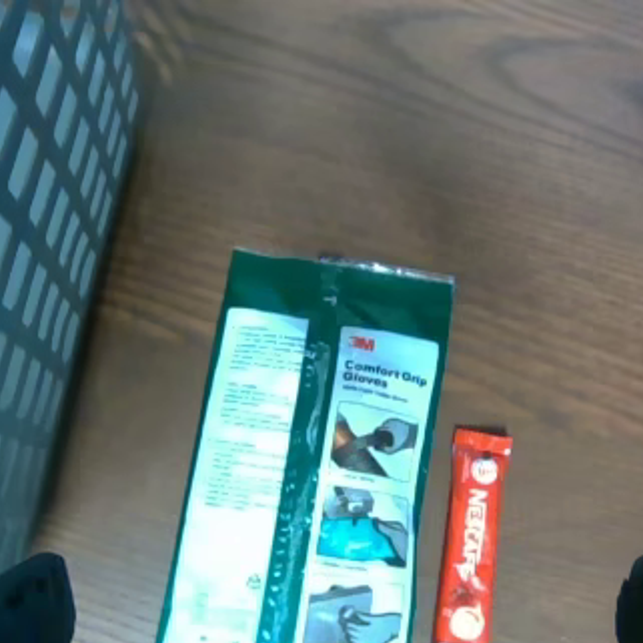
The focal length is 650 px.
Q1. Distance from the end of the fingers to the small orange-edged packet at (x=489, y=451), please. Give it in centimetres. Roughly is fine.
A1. 30 centimetres

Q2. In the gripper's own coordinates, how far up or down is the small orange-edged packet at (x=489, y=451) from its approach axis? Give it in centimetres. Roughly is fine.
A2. down: 14 centimetres

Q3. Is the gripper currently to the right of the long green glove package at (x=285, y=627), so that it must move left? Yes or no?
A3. yes

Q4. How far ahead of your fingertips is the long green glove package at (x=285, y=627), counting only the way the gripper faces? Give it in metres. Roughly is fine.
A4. 0.17 metres

